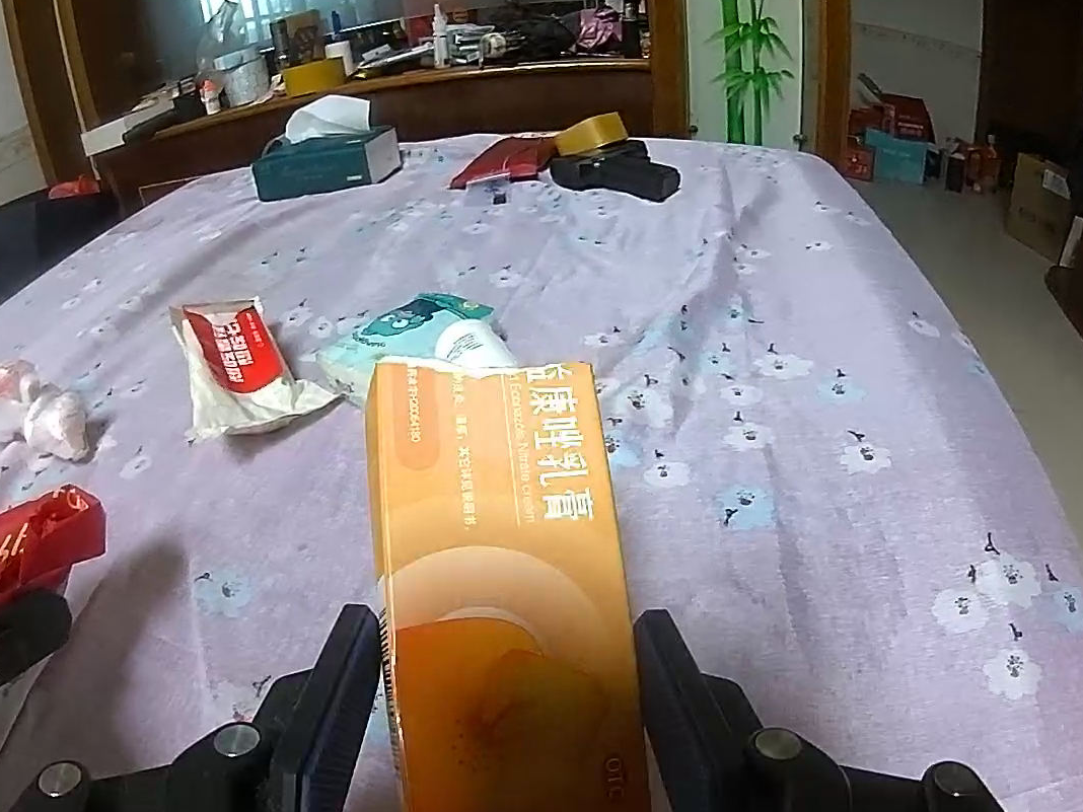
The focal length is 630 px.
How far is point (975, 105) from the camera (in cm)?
277.2
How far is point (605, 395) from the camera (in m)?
0.262
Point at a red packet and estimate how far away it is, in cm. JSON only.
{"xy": [31, 543], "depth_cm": 14.7}
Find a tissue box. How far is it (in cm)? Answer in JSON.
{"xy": [330, 163], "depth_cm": 57.9}
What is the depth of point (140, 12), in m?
1.021
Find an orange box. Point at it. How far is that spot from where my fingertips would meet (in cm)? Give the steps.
Where the fingertips would meet: at (506, 631), depth ~ 12.9 cm
Orange box: at (510, 662), depth ~ 10.6 cm
Forward = object depth - fingertip depth = 10.6 - 12.9 = -2.3 cm
Right of the fingertips ~ 0.0 cm
Down from the fingertips ~ -0.1 cm
Straight-line distance = sqrt(forward**2 + right**2 + down**2) = sqrt((-2.3)**2 + 0.0**2 + (-0.1)**2) = 2.3 cm
